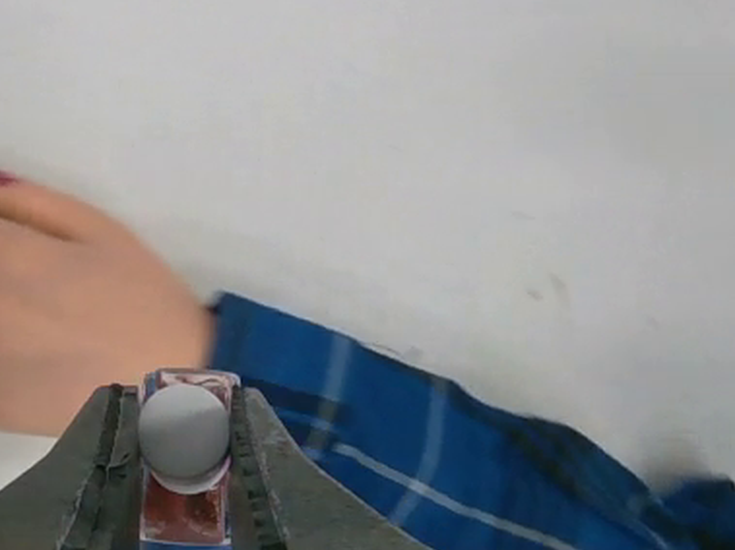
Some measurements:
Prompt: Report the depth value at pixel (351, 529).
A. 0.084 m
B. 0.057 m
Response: A

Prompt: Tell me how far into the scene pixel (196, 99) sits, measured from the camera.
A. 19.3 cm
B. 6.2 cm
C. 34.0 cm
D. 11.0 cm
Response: C

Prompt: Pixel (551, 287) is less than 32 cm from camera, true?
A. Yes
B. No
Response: B

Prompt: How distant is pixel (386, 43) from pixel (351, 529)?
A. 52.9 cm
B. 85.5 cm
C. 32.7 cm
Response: C

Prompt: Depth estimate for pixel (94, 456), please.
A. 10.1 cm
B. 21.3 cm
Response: A

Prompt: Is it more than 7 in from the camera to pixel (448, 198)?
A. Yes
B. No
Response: A

